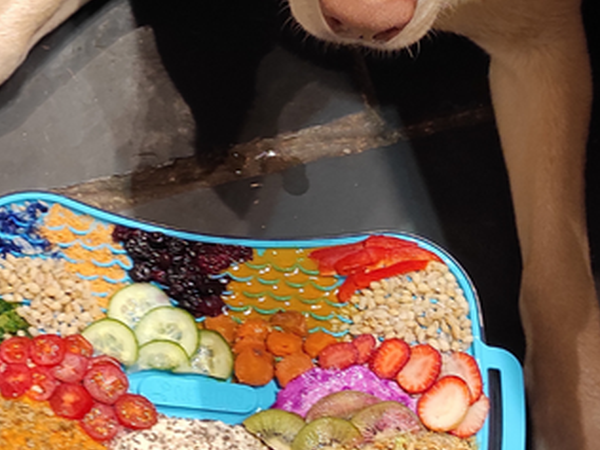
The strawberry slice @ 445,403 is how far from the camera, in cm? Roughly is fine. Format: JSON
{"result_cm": 92}

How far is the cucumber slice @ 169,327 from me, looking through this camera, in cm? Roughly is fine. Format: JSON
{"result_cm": 95}

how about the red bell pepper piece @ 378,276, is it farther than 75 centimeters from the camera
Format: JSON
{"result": true}

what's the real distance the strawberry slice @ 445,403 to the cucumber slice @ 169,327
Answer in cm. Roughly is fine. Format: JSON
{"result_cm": 18}

